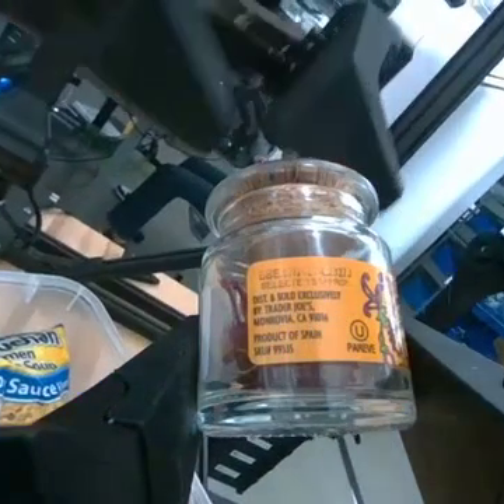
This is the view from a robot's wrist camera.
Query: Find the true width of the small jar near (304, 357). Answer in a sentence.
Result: To grasp the small jar near (304, 357), the gripper must open about 1.5 inches.
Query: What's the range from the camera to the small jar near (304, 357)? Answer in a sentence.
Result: The estimated depth of the small jar near (304, 357) from the camera is 2.9 inches.
